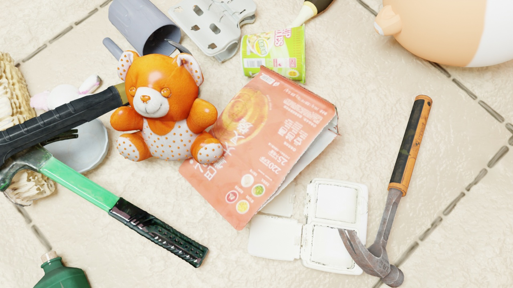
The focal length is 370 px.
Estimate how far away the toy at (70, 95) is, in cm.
63.6
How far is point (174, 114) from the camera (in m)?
0.482
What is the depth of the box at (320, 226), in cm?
57.2
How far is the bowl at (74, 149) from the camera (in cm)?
61.4
